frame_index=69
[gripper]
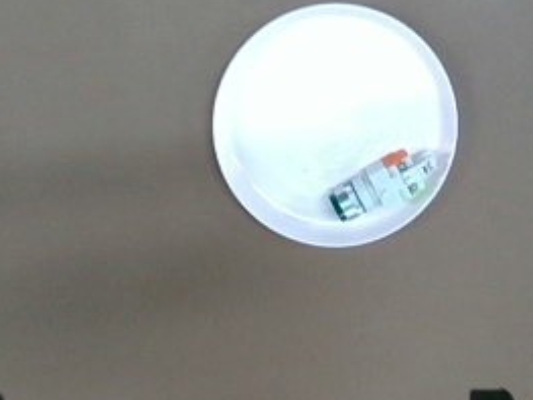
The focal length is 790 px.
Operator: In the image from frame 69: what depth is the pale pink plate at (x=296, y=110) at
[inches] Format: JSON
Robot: {"value_in": 23.9}
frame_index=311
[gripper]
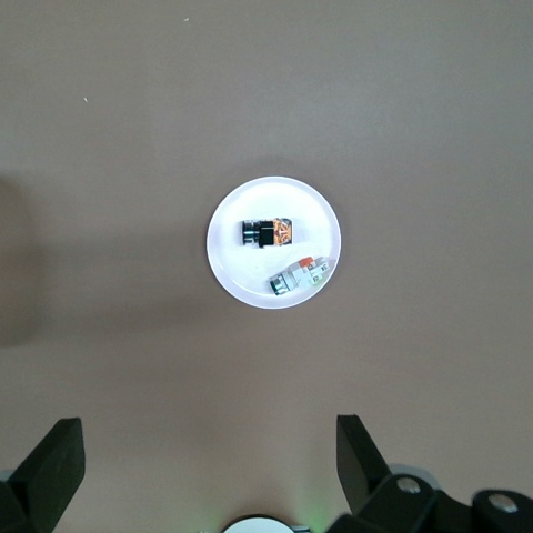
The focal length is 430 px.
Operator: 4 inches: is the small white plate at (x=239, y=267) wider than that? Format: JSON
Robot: {"value": true}
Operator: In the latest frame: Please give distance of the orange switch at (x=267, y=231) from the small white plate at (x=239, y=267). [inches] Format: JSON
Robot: {"value_in": 2.7}
